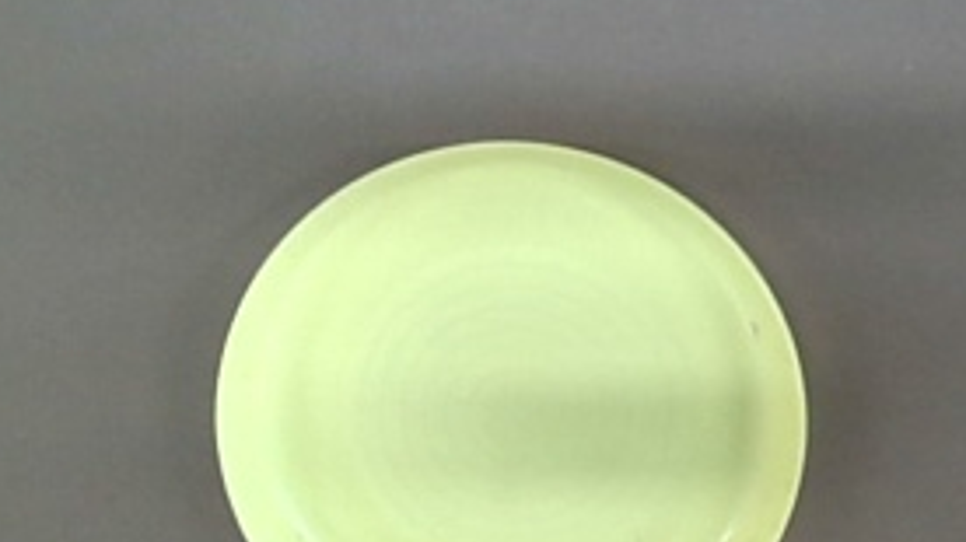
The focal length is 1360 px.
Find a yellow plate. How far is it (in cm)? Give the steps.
Position in the image: (512, 379)
Endpoints: (218, 421), (803, 421)
Size in pixels = 803 - 218 = 585 px
True size: about 18.6 cm
Depth = focal length * true size / size in pixels = 1360 * 18.6 / 585 = 43.2 cm
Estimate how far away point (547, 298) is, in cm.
43.1
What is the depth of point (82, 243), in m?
0.428
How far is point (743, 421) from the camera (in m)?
0.439
